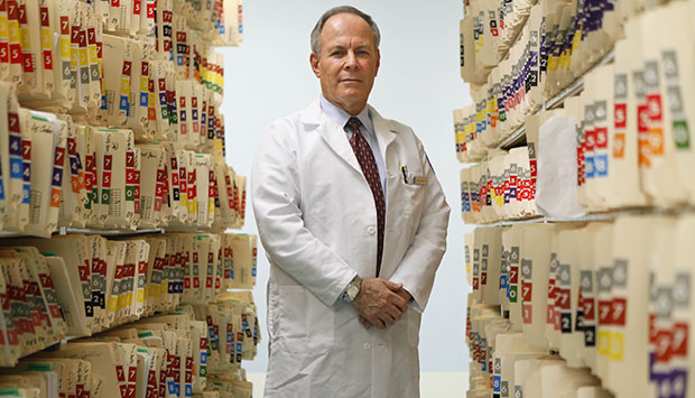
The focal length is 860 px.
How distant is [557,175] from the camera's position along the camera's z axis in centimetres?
203

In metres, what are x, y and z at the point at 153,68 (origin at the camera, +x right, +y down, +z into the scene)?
(-0.76, -0.51, 3.38)

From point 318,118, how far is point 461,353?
4.47 metres

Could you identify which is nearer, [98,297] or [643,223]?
[643,223]

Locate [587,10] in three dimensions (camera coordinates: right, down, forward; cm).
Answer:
(55, -43, 197)

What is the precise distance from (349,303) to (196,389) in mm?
1453

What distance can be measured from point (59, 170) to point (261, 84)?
4.85m

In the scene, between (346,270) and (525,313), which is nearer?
(525,313)

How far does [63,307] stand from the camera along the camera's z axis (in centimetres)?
255

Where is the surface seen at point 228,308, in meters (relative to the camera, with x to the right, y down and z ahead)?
(-0.68, 0.62, 4.88)

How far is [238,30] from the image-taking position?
531 cm

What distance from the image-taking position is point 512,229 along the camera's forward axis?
2613mm

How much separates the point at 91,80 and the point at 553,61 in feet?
4.65

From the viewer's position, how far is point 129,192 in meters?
3.01

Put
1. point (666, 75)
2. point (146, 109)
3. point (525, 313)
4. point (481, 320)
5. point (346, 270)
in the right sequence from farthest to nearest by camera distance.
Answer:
1. point (481, 320)
2. point (146, 109)
3. point (346, 270)
4. point (525, 313)
5. point (666, 75)

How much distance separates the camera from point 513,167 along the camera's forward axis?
130 inches

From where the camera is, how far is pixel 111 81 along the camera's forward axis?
312 cm

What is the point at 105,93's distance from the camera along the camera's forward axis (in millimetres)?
3115

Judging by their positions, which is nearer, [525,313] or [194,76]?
[525,313]

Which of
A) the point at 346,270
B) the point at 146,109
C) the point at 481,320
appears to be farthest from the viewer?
the point at 481,320

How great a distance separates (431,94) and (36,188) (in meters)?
5.28

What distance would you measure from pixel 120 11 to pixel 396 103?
13.2ft

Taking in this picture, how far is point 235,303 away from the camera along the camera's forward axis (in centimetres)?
500
